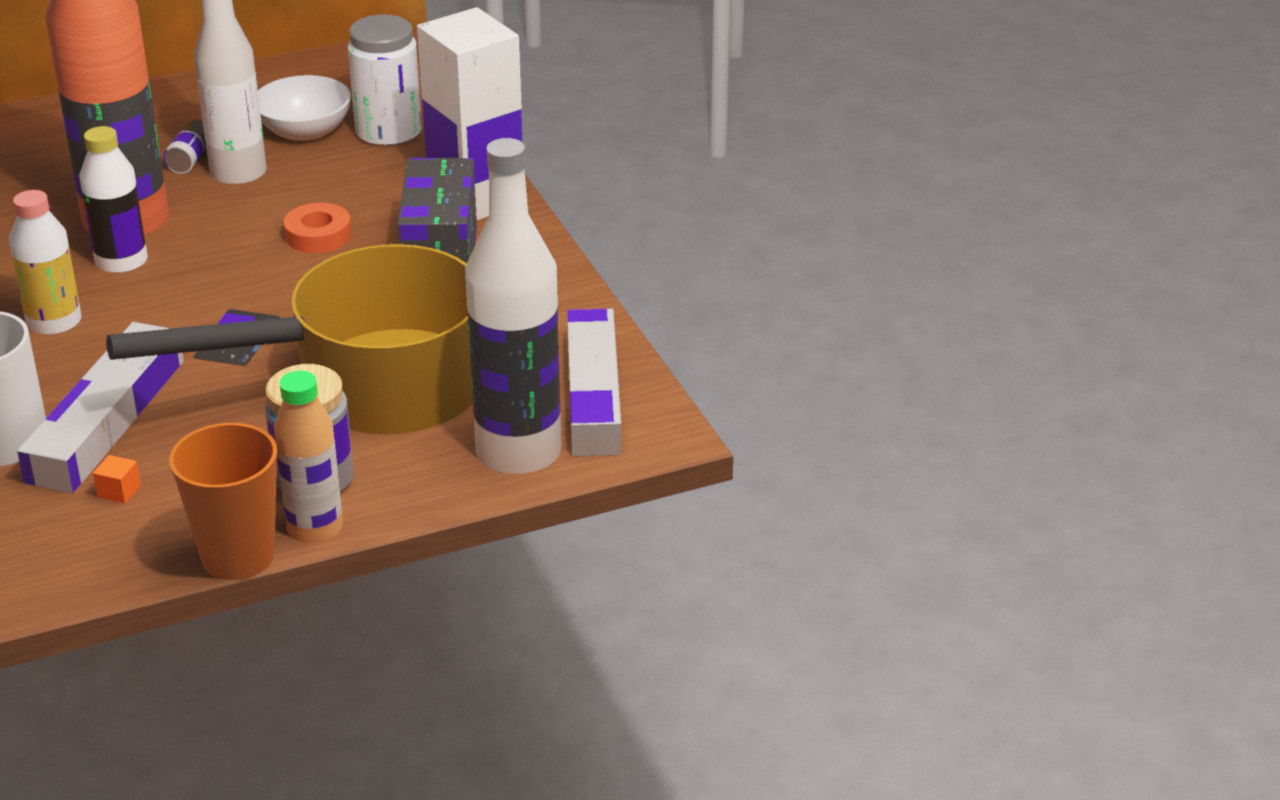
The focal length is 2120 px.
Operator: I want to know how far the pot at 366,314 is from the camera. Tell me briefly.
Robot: Its depth is about 2.00 m.
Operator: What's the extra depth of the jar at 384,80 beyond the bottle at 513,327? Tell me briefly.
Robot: I'd say 0.51 m.
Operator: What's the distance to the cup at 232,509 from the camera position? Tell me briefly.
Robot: 1.68 m or so.
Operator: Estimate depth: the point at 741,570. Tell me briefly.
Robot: Maybe 2.77 m.
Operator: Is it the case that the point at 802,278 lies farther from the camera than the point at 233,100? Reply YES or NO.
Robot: YES.
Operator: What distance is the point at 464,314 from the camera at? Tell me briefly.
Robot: I'd estimate 1.98 m.
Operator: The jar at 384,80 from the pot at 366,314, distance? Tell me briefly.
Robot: Approximately 0.37 m.
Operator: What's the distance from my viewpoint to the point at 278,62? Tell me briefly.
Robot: About 2.48 m.
